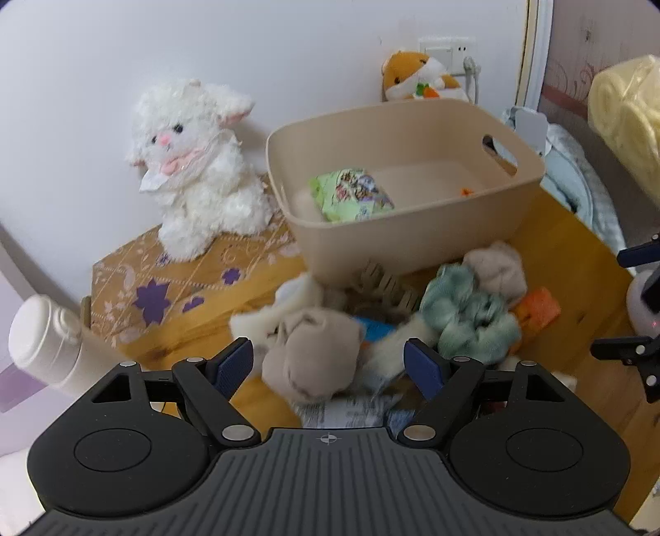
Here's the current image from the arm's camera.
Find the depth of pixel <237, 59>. 34.6 centimetres
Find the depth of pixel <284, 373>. 23.4 centimetres
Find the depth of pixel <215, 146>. 31.9 centimetres
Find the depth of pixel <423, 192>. 42.1 centimetres
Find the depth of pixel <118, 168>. 36.6 centimetres
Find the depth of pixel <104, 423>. 5.4 centimetres
